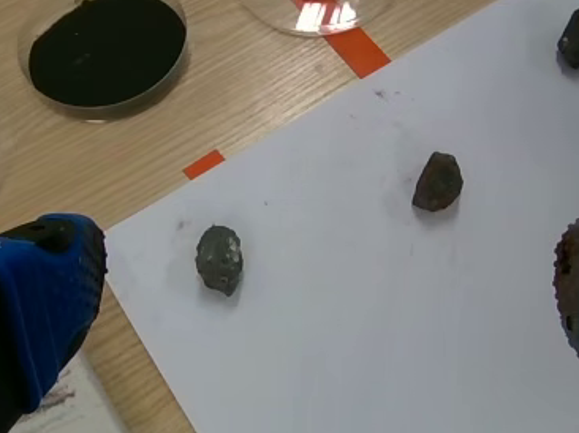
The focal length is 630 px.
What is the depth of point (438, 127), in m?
0.302
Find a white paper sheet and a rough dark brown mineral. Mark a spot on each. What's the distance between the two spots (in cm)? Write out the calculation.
White paper sheet: pixel (394, 408), depth ≈ 25.2 cm
Rough dark brown mineral: pixel (440, 182), depth ≈ 27.1 cm
Difference across the image ≈ 9.7 cm
Depth difference = 27.1 - 25.2 = 1.9 cm
Distance = √(difference across the image² + depth difference²) = √(9.7² + 1.9²) = 9.9 cm
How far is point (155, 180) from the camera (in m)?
0.296
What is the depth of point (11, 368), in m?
0.090
